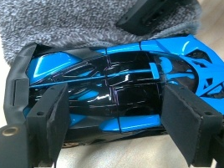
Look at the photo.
Query: From the camera, how far is the surface at [33, 41]? Round it. Reply in plain English.
Result: About 13 centimeters from the camera.
Query: From the camera, how far is the surface at [138, 61]? Round it. Reply in plain English.
Result: About 12 centimeters from the camera.
Query: From the camera, how far is the cloth at [81, 13]? Round it. Reply in plain English.
Result: About 13 centimeters from the camera.
Query: From the camera, how far is the surface at [194, 98]? Round it. Reply in plain English.
Result: About 8 centimeters from the camera.
